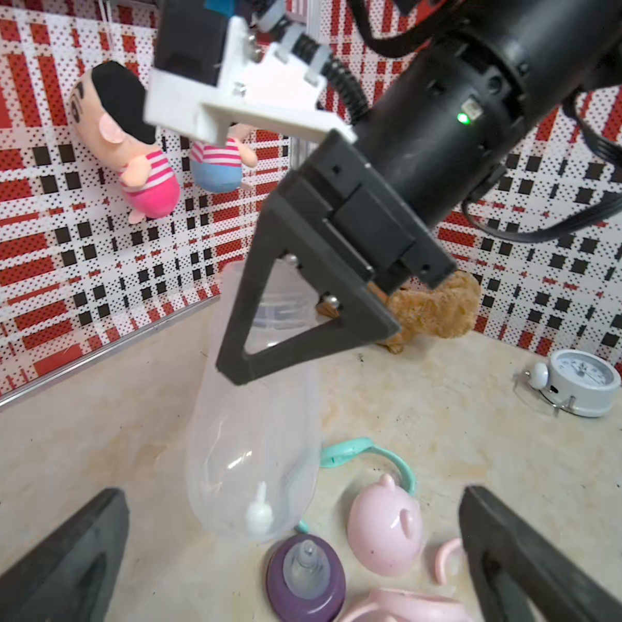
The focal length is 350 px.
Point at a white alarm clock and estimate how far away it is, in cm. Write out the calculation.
Pixel: (577, 381)
Endpoints: (560, 408), (586, 352)
Size in the image = √((586 − 560)² + (408 − 352)²) = 62 px
Real size ≈ 8.9 cm
Depth = focal length × real size ÷ size in the image = 350 × 8.9 ÷ 62 = 50.2 cm
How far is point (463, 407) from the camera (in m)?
0.476
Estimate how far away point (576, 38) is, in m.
0.118
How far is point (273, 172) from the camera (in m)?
0.781
